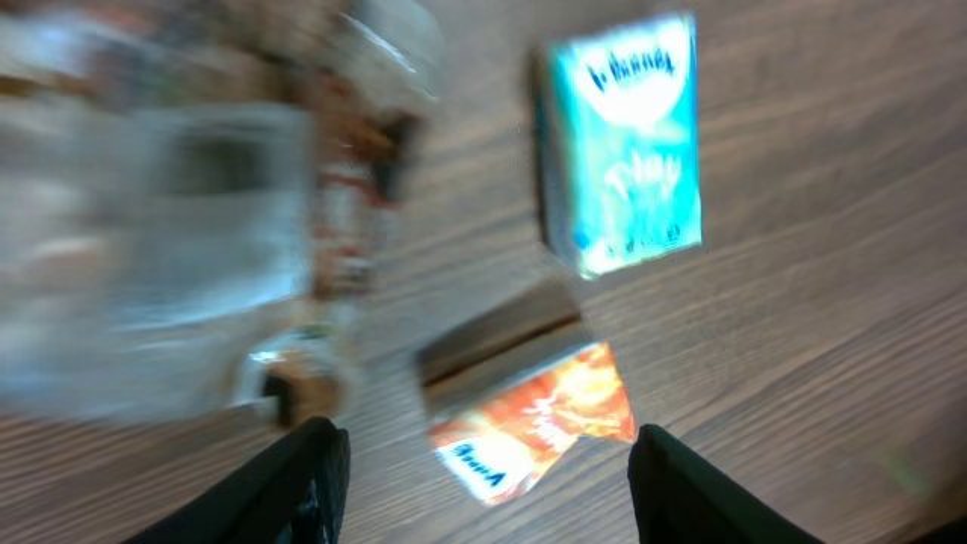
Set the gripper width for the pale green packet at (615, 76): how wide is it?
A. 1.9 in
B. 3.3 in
A
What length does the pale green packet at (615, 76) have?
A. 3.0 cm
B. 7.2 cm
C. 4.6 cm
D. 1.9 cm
B
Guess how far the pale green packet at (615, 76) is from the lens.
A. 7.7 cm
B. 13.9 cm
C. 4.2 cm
B
